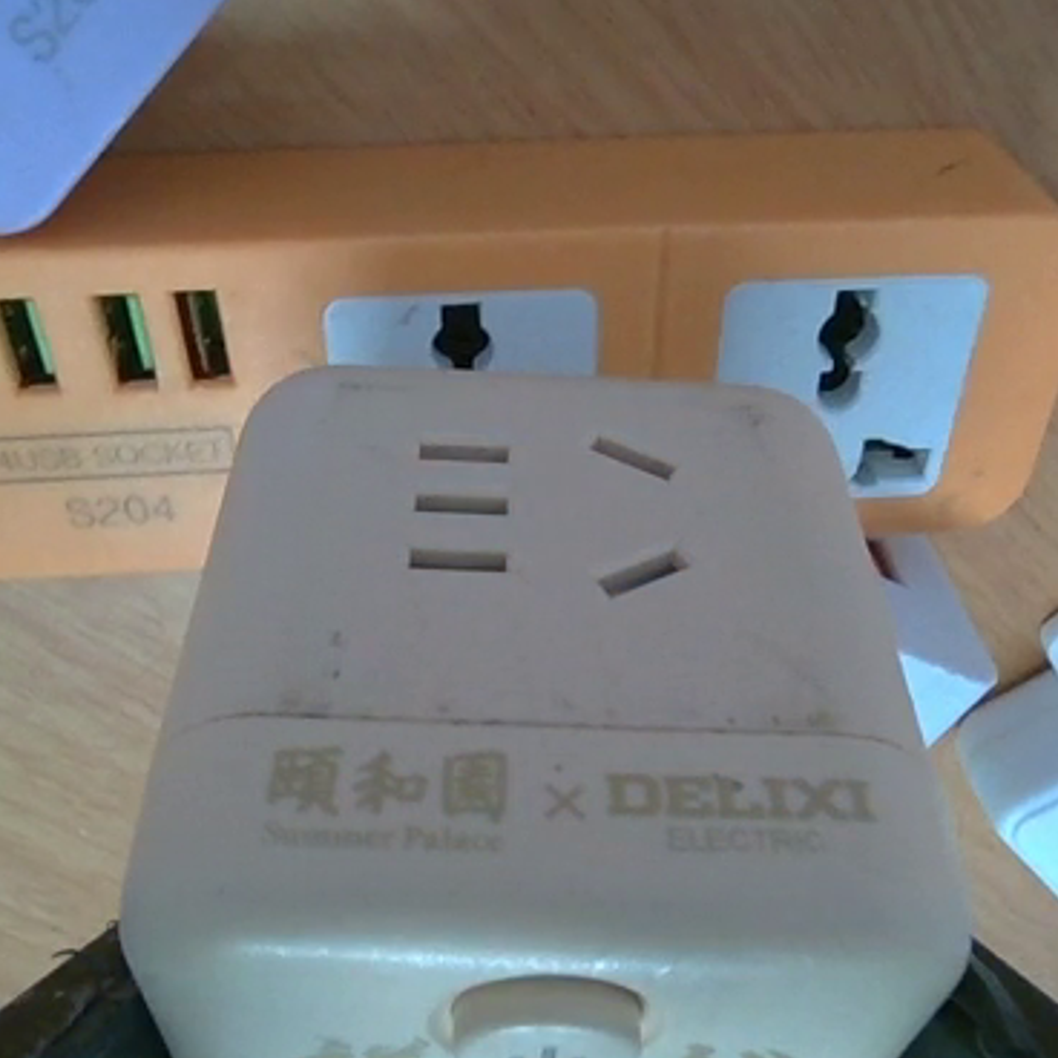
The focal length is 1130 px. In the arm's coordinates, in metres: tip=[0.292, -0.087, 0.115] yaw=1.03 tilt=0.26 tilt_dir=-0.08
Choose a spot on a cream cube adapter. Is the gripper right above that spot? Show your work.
Cream cube adapter: pixel (544, 878)
Spot straight below the gripper: (533, 979)
Gap right in the picture: about 0.000 m
Gap up in the picture: about 0.028 m
Picture right, in the arm's axes = (cos(yaw), sin(yaw)) = (cos(1.03), sin(1.03)) = (0.515, 0.857)
Picture up, in the arm's axes = (-sin(yaw), cos(yaw)) = (-0.857, 0.515)
Move = gap right * picture right + gap up * picture up = 0.000 * (0.515, 0.857) + 0.028 * (-0.857, 0.515) = (-0.024, 0.014) m
Goal = tip + move = (0.292, -0.087) + (-0.024, 0.014) = (0.268, -0.073) m
Distance to move = sqrt((-0.024)^2 + 0.014^2) = 0.028 m
Lined up (within 0.02 m)? 0.028 >= 0.02, so no
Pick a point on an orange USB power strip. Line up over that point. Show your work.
Orange USB power strip: pixel (53, 386)
Spot straight below the gripper: (533, 979)
Gap right in the picture: about -0.052 m
Gap up in the picture: about 0.017 m
Picture right, in the arm's axes = (cos(yaw), sin(yaw)) = (cos(1.03), sin(1.03)) = (0.515, 0.857)
Picture up, in the arm's axes = (-sin(yaw), cos(yaw)) = (-0.857, 0.515)
Move = gap right * picture right + gap up * picture up = -0.052 * (0.515, 0.857) + 0.017 * (-0.857, 0.515) = (-0.041, -0.036) m
Goal = tip + move = (0.292, -0.087) + (-0.041, -0.036) = (0.251, -0.123) m
Distance to move = sqrt((-0.041)^2 + (-0.036)^2) = 0.055 m
Lined up before moving (within 0.02 m)? 0.055 >= 0.02, so no
